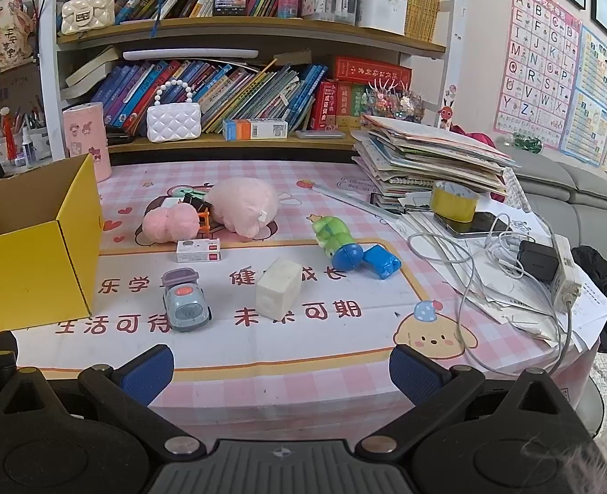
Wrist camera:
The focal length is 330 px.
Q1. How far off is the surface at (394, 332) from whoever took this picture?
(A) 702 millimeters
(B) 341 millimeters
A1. B

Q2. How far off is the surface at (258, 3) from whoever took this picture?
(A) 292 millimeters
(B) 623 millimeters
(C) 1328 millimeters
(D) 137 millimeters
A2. B

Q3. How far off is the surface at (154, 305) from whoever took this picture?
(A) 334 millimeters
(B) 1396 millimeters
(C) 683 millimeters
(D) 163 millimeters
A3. A

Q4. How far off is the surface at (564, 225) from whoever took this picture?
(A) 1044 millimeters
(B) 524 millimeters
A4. A

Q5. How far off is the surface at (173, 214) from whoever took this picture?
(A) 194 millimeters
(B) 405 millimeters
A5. B

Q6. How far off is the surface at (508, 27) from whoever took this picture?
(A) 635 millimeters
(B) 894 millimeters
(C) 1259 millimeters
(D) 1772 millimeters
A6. B

